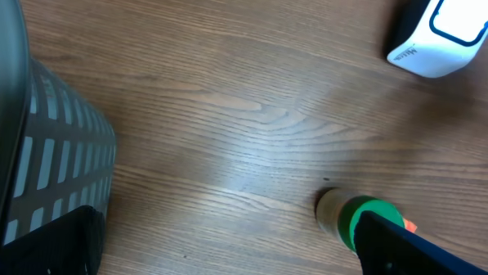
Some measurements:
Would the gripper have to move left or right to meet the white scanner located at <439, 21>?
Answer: right
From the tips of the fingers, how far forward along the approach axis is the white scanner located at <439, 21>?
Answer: approximately 28.5 centimeters
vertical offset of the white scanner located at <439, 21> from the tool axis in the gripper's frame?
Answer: 4.8 centimeters up
